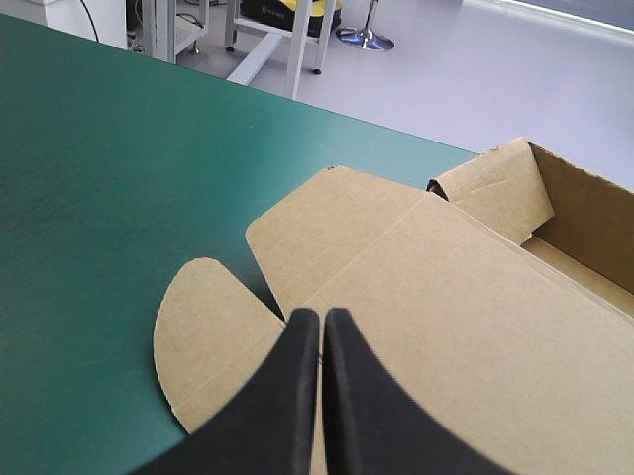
Guess how far the surface at column 594, row 411 is from the lens. (in centimeters)

32 centimeters.

How far does the surface at column 108, row 231 lie from the point of view of this shot (centimeters)?

47 centimeters.

What's the distance to the box near column 446, row 287 from the camera position (centimeters)?

39 centimeters.

